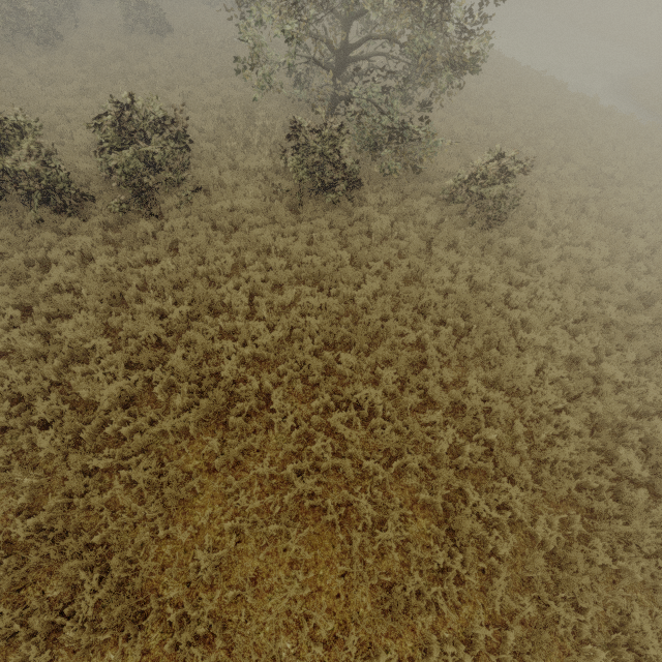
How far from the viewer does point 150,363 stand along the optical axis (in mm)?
7238

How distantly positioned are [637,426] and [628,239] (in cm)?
837

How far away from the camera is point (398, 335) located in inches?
348

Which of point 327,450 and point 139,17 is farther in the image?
point 139,17

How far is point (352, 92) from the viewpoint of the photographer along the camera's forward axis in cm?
1177

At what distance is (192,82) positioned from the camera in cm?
1670

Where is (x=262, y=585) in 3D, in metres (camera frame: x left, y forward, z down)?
(1.10, 5.30, 4.08)

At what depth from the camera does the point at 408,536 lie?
5891mm

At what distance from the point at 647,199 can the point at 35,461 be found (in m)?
22.8

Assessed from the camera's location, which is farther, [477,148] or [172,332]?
[477,148]

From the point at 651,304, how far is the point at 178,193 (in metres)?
15.8

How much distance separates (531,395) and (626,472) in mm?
2243

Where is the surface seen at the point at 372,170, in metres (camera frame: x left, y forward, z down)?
(-1.64, 12.96, -6.30)

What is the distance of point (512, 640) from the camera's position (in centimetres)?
532

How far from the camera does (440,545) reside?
601cm

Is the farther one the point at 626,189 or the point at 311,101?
the point at 311,101

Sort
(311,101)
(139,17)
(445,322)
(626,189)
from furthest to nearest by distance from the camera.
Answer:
(139,17) → (311,101) → (626,189) → (445,322)

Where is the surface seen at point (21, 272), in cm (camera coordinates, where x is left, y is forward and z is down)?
(783, 837, -148)

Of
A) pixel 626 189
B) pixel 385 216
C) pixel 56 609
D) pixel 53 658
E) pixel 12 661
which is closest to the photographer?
pixel 12 661

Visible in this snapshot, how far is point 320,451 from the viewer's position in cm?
651

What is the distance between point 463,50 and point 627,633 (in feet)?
43.7
